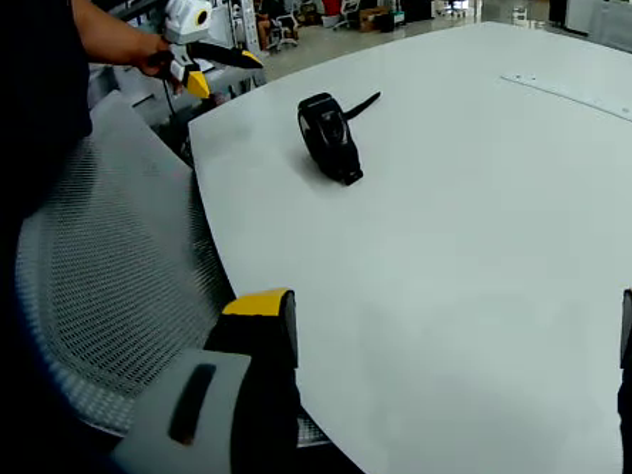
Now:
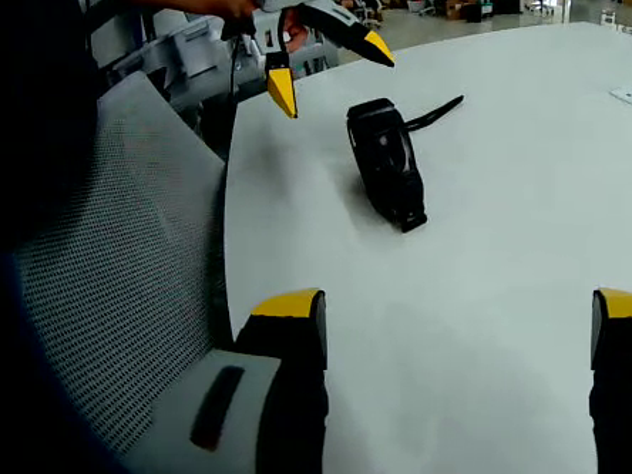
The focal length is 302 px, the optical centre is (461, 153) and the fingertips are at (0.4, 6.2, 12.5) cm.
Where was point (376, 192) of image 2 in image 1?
[323, 160]
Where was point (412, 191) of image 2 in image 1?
[350, 155]
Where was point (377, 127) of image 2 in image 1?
[323, 111]
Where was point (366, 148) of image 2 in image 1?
[316, 125]
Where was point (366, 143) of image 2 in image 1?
[316, 121]
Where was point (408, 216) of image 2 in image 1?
[350, 173]
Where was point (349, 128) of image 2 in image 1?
[300, 116]
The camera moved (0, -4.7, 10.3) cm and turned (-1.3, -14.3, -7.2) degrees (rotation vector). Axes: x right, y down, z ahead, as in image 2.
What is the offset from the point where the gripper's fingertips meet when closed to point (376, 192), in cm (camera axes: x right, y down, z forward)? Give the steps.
Same point in image 1: (323, 160)
Lens distortion: small
Without the rotation = (323, 160) rotated by (1.3, 14.3, 7.2) degrees = (407, 141)
Parallax in y = 141 - 192 = -51 px
Pixels from centre = 141 - 153 = -12 px
Depth = (focal length * move down - pixels from centre * move ahead) / parallax = (302 * (-4.7) - (-12) * 10.3) / (-51) = (-1419.4 - (-123.6)) / (-51) = -1295.8 / (-51) = 25.4 cm
Right of the camera ~ -7.4 cm
Down from the camera ~ 3.5 cm
From the fingertips = (right, down, depth) - fingertips = (-7.4, 3.5, 25.4) - (0.4, 6.2, 12.5) = (-7.8, -2.7, 12.9) cm
Is that point where the fingertips would close? no
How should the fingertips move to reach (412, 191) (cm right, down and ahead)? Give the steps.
Same point in image 1: (350, 155)
Lens distortion: small
Without the rotation = (350, 155) rotated by (1.3, 14.3, 7.2) degrees = (431, 140)
Parallax in y = 140 - 191 = -51 px
Pixels from centre = 140 - 153 = -13 px
Depth = (focal length * move down - pixels from centre * move ahead) / parallax = (302 * (-4.7) - (-13) * 10.3) / (-51) = (-1419.4 - (-133.9)) / (-51) = -1285.5 / (-51) = 25.2 cm
Right of the camera = (x - centre x) * depth / focal length = (412 - 461) * 25.2 / 302 = -4.1 cm
Down from the camera = (y - centre y) * depth / focal length = (191 - 153) * 25.2 / 302 = 3.2 cm
From the fingertips = (right, down, depth) - fingertips = (-4.1, 3.2, 25.2) - (0.4, 6.2, 12.5) = (-4.5, -3.0, 12.7) cm
Is that point where the fingertips would close? no
